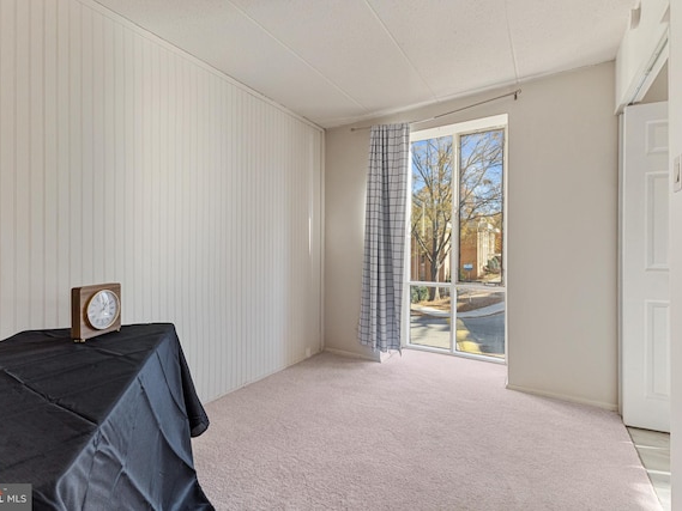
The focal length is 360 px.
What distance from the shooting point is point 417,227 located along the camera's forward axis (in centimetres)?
410

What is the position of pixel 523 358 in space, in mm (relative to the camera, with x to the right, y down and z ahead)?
(1485, 841, 2964)

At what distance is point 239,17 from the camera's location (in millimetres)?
2075

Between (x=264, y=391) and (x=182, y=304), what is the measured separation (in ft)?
3.28

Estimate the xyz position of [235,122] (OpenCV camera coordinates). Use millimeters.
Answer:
(-861, -1085, 2894)

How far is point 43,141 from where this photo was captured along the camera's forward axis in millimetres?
1754

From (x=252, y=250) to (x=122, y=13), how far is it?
5.88 feet

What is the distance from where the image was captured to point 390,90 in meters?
3.11

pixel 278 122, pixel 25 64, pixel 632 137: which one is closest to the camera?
pixel 25 64

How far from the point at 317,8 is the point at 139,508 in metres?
2.38

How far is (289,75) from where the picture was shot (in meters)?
2.82

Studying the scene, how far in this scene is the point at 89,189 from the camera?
196 centimetres

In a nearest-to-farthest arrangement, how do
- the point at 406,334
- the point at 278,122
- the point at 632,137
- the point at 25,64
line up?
the point at 25,64 → the point at 632,137 → the point at 278,122 → the point at 406,334

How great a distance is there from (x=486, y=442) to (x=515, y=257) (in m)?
1.46

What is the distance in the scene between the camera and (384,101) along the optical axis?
3.36 m

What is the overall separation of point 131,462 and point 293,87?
287cm

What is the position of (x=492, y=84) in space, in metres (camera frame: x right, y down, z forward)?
(1.25, -1.42, 3.00)

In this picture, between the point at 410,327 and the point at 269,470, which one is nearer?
the point at 269,470

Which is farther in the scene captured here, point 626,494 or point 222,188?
point 222,188

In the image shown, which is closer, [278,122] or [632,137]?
[632,137]

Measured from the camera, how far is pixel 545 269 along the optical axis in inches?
113

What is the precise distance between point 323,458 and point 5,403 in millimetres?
1539

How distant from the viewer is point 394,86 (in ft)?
9.98
